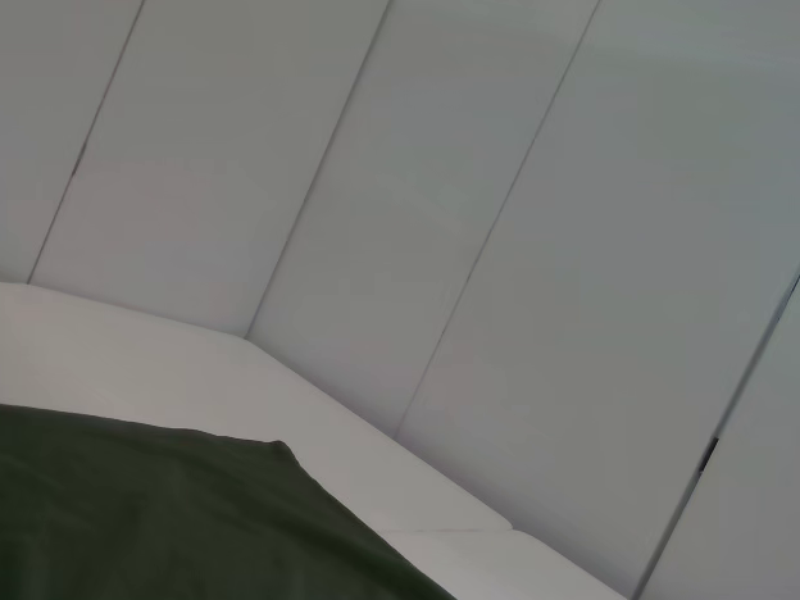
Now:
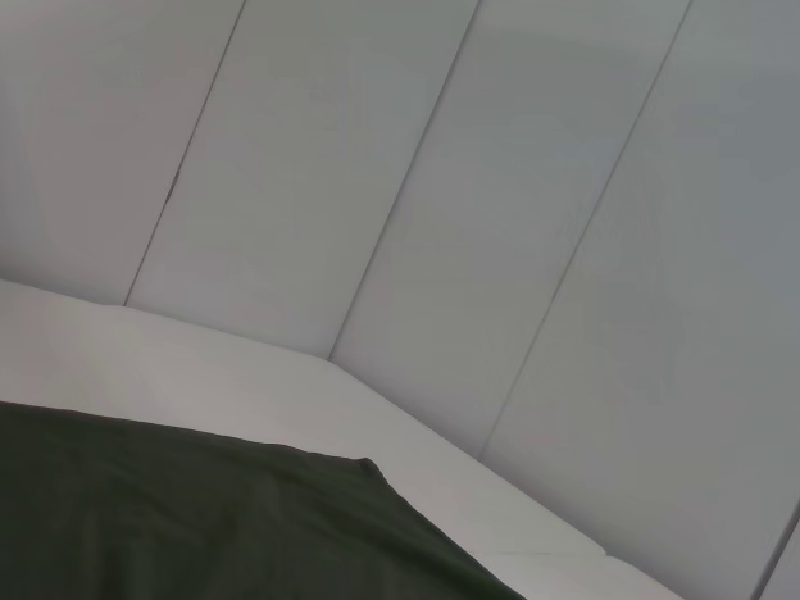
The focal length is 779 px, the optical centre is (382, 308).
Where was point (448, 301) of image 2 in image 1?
[365, 282]
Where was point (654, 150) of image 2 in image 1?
[565, 137]
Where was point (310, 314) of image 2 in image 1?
[226, 293]
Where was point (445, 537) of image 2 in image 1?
[355, 519]
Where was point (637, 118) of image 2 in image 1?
[550, 105]
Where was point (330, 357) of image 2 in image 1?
[247, 335]
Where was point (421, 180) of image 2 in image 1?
[339, 159]
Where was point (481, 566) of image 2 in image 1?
[389, 546]
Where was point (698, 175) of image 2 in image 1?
[605, 162]
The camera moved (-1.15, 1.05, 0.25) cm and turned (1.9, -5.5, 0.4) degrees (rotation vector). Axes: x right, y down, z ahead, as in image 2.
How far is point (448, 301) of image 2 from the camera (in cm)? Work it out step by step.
Match in image 1: (365, 282)
Lens distortion: small
With the camera's turn undone = (365, 282) rotated by (-1.9, 5.5, -0.4) degrees = (440, 308)
Parallax in x = 440 − 448 = -8 px, too small to triangulate
Depth ≈ 122.3 cm
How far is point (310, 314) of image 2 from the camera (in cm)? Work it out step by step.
Match in image 1: (226, 293)
Lens distortion: small
With the camera's turn undone = (226, 293) rotated by (-1.9, 5.5, -0.4) degrees = (303, 320)
Parallax in x = 303 − 310 = -7 px, too small to triangulate
Depth ≈ 128.9 cm
